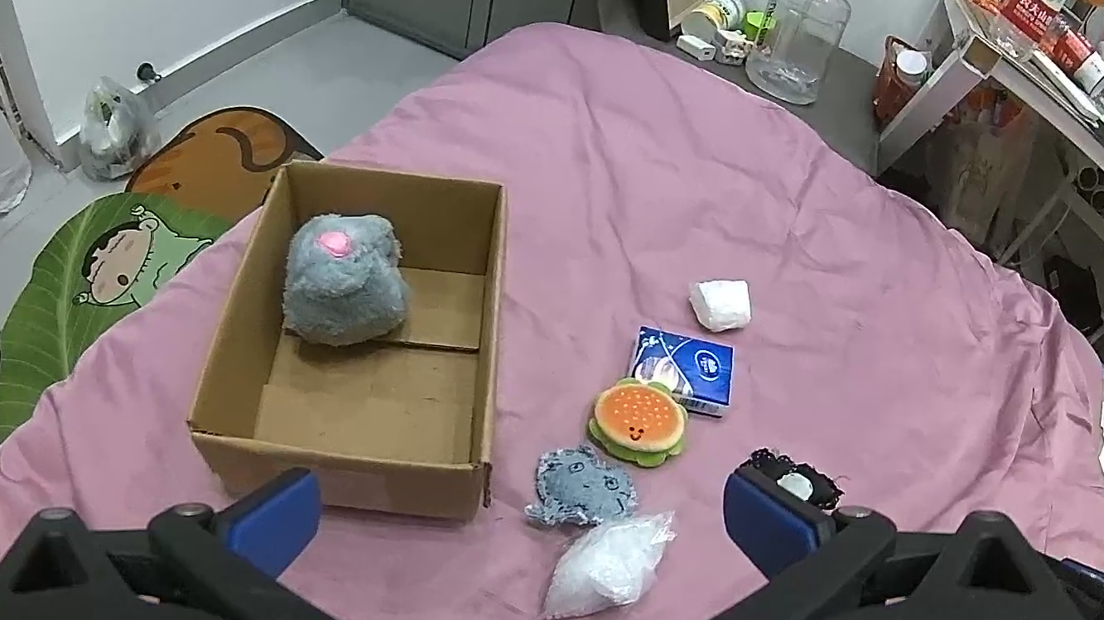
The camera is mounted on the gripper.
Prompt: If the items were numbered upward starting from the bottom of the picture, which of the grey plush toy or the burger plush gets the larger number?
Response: the grey plush toy

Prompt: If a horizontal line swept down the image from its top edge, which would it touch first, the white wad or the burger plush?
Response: the white wad

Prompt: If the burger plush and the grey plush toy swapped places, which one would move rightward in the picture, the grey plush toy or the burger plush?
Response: the grey plush toy

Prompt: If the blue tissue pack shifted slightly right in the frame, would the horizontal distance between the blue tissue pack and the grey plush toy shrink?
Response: no

